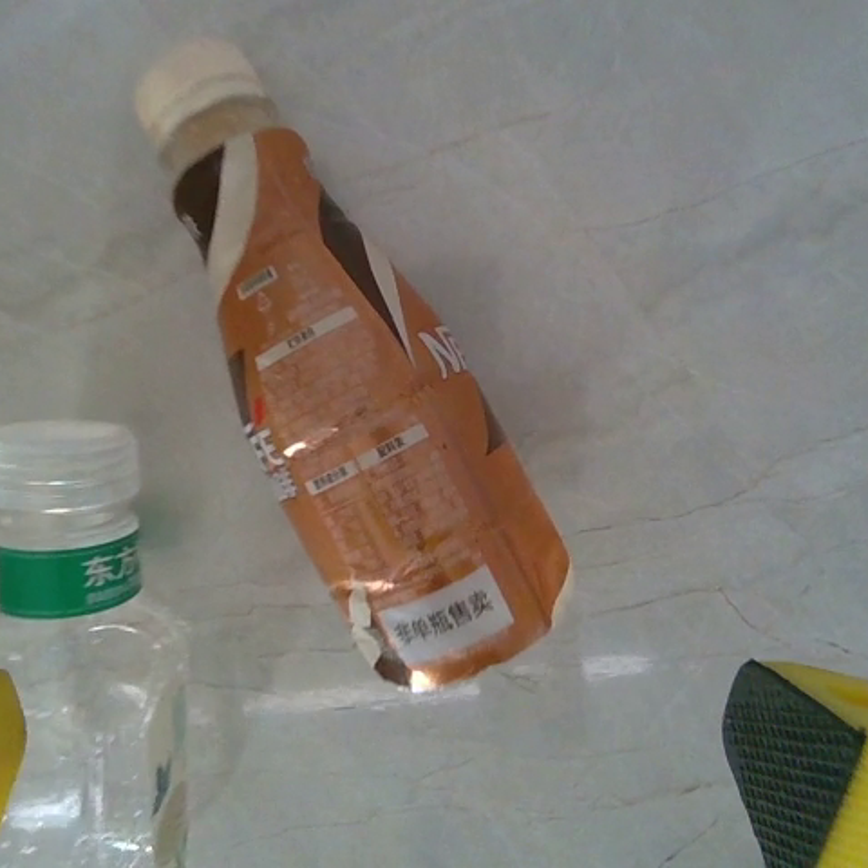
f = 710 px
Operator: If a scanner read this picture from top to bottom, which of the bottle at (420, 519) or the white cap at (203, 73) would get scanned last?
Robot: the bottle
Operator: Splitting the image with a vertical line between the white cap at (203, 73) and the bottle at (420, 519), is the white cap at (203, 73) in the right or left part?
Robot: left
Operator: If a crop mistakenly cut the white cap at (203, 73) out of the photo, which half was removed, right or left?
Robot: left
